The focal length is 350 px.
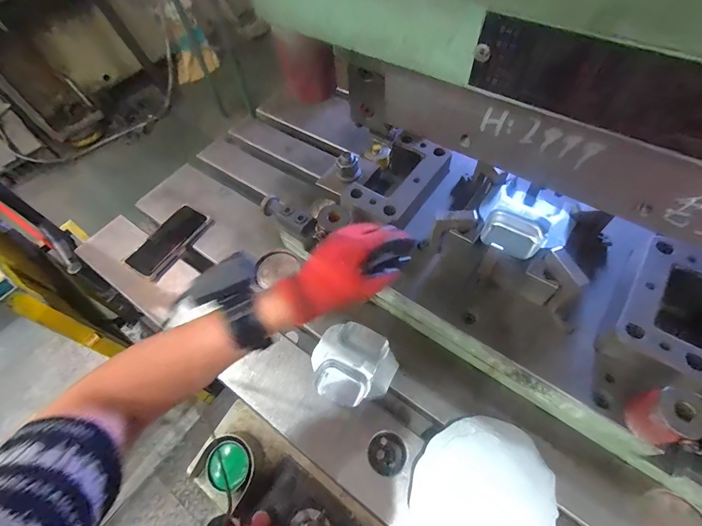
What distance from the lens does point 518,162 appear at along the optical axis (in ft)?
0.873

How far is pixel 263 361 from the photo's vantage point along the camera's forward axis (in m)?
0.544

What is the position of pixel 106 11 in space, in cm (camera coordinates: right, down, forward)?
(-137.2, -141.4, 195.6)

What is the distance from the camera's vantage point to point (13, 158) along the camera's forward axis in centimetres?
207.7

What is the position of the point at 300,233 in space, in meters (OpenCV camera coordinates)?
(-0.084, -0.050, 0.577)

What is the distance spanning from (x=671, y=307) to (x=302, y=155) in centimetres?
70.9

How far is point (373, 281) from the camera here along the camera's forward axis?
381 mm

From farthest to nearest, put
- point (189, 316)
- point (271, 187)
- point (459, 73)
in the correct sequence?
point (271, 187)
point (189, 316)
point (459, 73)

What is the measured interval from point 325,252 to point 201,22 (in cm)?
250.2

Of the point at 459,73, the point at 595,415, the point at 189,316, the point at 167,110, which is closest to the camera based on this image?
the point at 459,73

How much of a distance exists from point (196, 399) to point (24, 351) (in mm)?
537

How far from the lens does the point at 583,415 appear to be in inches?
16.90

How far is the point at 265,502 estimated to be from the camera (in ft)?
1.702

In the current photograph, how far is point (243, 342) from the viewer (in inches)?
13.48

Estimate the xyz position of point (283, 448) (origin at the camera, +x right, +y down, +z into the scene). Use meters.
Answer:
(-0.108, 0.296, 0.556)

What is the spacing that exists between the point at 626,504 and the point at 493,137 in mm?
496

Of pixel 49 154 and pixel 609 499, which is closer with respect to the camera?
pixel 609 499

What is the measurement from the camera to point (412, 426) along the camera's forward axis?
531 millimetres

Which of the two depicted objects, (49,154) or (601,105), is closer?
(601,105)

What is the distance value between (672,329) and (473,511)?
0.384 meters

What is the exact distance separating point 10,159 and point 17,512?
8.920 ft

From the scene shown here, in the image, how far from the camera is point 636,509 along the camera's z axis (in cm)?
43.4
